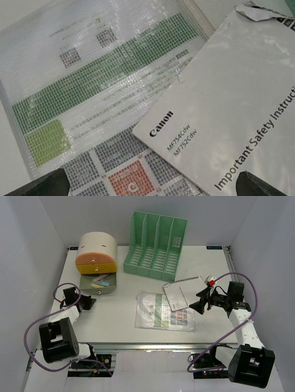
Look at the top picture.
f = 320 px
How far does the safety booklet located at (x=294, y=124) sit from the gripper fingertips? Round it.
0.18 meters
